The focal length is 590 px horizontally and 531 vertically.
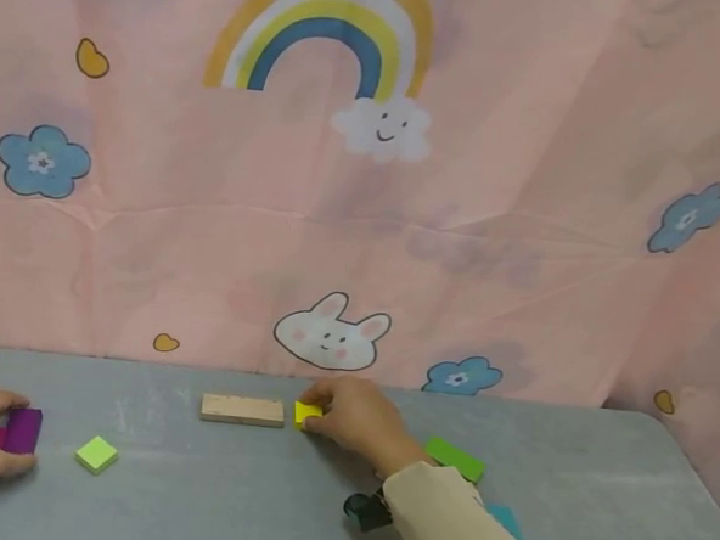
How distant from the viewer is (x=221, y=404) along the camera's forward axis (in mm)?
626

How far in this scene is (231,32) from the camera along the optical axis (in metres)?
0.463

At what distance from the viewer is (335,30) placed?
48.3 cm

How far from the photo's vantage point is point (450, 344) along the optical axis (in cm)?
69.9

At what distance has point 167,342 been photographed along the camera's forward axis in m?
0.655

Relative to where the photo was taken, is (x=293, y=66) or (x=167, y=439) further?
(x=167, y=439)

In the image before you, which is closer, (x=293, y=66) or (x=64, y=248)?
(x=293, y=66)

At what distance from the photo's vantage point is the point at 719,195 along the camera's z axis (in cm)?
64.9

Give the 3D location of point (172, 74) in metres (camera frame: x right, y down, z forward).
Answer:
(-0.154, -0.181, 0.475)

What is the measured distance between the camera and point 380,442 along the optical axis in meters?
0.541

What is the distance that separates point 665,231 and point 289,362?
0.395 meters

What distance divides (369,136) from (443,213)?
4.61 inches

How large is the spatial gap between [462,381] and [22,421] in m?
0.499

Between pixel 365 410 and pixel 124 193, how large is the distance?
0.323 metres

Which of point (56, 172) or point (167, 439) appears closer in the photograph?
point (56, 172)

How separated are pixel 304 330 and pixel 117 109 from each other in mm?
328

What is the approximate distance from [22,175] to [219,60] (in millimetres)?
218

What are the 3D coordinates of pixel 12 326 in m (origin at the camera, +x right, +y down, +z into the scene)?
(-0.395, 0.071, 0.606)

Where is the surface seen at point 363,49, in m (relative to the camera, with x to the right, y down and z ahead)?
(0.001, -0.191, 0.484)

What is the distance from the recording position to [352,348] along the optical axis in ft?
2.267

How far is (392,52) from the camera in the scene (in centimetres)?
48.9
